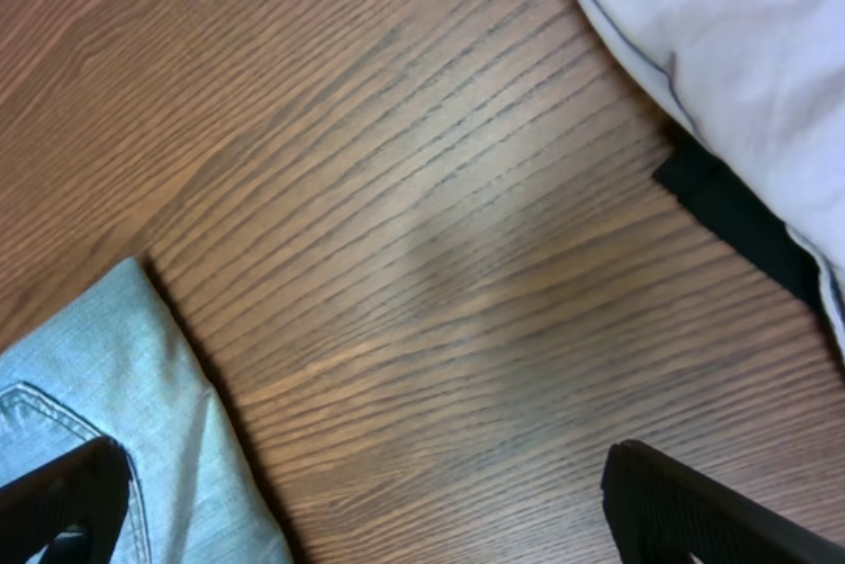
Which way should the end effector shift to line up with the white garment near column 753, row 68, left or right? Right
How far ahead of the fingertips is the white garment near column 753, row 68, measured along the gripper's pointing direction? 98 millimeters
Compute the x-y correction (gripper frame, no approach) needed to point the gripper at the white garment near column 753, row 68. Right 120 millimeters / up 66 millimeters
